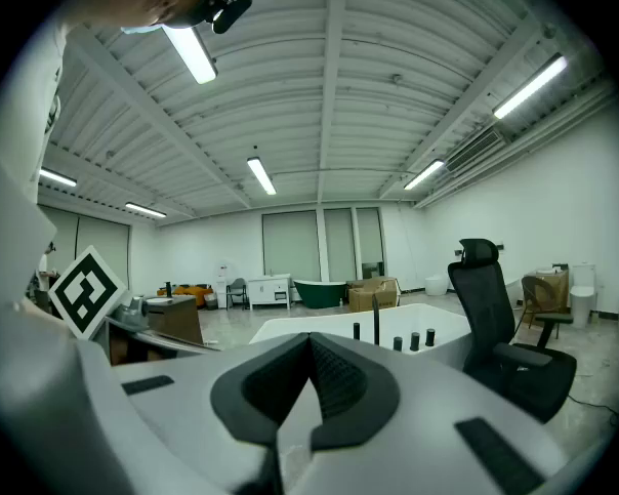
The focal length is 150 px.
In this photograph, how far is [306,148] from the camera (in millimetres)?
2365

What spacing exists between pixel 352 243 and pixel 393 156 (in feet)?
7.93

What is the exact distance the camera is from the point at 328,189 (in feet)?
12.82

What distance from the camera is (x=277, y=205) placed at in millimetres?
4178

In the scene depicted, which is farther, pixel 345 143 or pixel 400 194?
pixel 400 194

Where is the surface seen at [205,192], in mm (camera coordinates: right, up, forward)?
(-2509, 1365, 3250)

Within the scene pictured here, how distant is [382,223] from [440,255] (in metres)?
1.85

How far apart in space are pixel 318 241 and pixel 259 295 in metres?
2.10

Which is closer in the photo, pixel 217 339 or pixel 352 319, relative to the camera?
pixel 352 319

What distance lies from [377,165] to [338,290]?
2.88 m

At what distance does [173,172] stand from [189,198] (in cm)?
118.9

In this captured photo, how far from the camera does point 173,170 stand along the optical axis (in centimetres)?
221.4

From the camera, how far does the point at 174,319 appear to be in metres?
1.08

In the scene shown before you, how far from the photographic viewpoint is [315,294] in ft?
11.30

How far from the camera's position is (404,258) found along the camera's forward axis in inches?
158.69

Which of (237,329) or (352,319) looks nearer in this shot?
(352,319)

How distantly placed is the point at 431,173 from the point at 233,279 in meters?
5.74

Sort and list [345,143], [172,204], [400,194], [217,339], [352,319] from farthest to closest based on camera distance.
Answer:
[400,194]
[172,204]
[345,143]
[217,339]
[352,319]

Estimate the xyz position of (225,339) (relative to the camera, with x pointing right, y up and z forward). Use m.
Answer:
(-1.270, -1.387, 1.954)

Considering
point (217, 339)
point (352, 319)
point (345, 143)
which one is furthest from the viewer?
point (345, 143)

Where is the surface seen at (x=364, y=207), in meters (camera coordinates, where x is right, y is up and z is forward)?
(1.608, 1.184, 4.363)

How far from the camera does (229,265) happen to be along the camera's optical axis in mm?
4055

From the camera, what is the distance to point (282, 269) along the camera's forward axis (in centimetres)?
416.1
